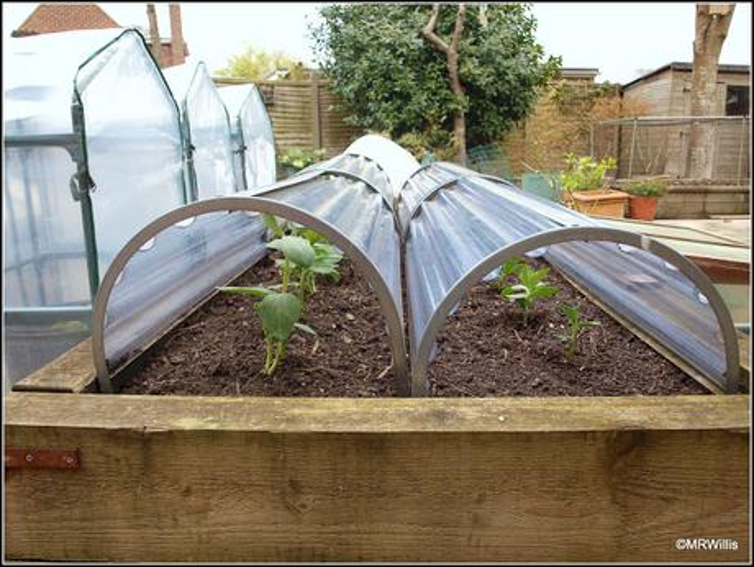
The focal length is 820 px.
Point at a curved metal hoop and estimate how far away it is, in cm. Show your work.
Pixel: (556, 240)
Opposite edges: (438, 305), (713, 285)
Apparent span = √((713 − 438)² + (305 − 285)²) = 276 px
Actual span ≈ 39.5 cm
Depth = focal length × actual span ÷ apparent span = 820 × 39.5 ÷ 276 = 117.4 cm
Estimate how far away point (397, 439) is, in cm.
105.9
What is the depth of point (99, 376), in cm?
126.3
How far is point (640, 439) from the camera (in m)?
1.060
